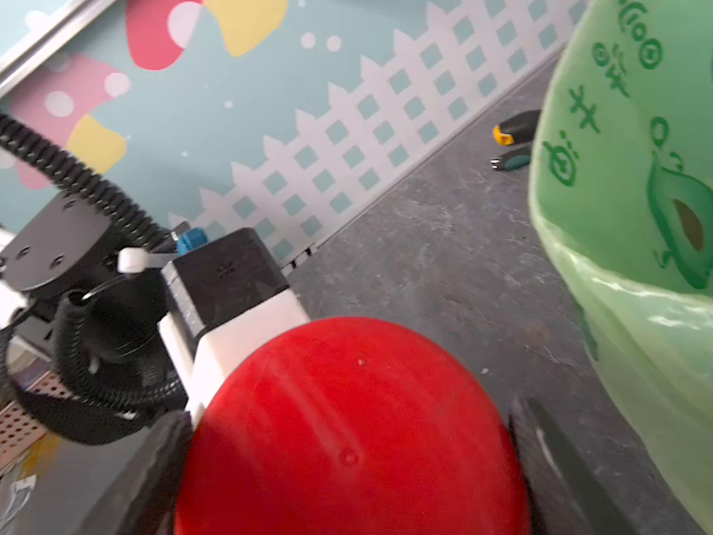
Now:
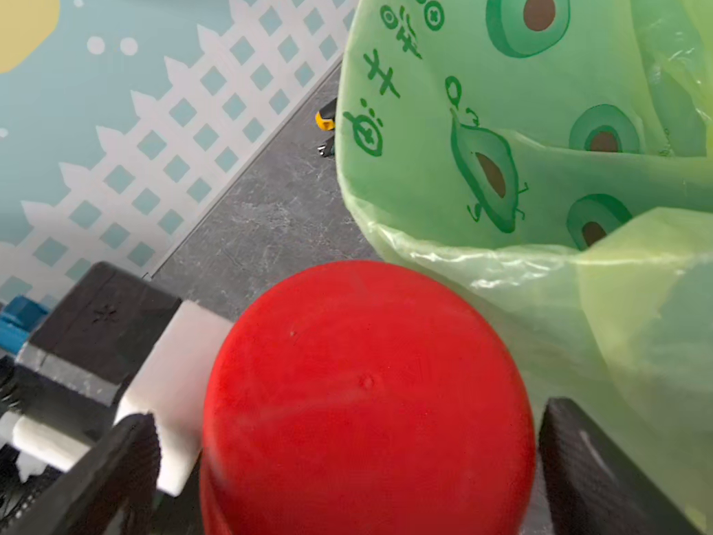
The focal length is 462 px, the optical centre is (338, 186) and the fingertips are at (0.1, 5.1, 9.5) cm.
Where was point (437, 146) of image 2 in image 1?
[631, 186]
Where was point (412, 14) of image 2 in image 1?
[626, 51]
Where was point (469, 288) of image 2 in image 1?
[644, 322]
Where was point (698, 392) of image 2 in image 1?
out of view
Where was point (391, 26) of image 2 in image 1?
[602, 63]
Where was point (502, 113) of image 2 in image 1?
out of view
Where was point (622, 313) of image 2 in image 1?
out of view
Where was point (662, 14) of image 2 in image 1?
out of view
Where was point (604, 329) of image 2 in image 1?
out of view
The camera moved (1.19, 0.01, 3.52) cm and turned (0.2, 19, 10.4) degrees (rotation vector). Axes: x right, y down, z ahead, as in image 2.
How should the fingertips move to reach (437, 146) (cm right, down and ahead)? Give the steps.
Match in image 1: (631, 186)
Lens distortion: small
Corrected for the turn = (631, 186) rotated by (-0.2, -19, -10.4) degrees = (445, 154)
Shift in x = 445 - 437 = 8 px, too small to triangulate
Depth by eye ≈ 20.9 cm
Right of the camera = (x - centre x) * depth / focal length = (437 - 338) * 20.9 / 462 = 4.5 cm
Down from the camera = (y - centre y) * depth / focal length = (146 - 186) * 20.9 / 462 = -1.8 cm
Offset = (right, down, depth) - fingertips = (4.5, -1.8, 20.9) - (0.1, 5.1, 9.5) = (4.4, -6.9, 11.4) cm
Between the fingers? no
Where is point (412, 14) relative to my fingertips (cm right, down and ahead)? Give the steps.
Match in image 1: (626, 51)
Lens distortion: small, but non-square pixels can throw off triangulation
Depth by eye ≈ 23.2 cm
Right of the camera ≈ 3.7 cm
Down from the camera ≈ -8.1 cm
Offset = (right, down, depth) - fingertips = (3.7, -8.1, 23.2) - (0.1, 5.1, 9.5) = (3.6, -13.2, 13.7) cm
Between the fingers? no
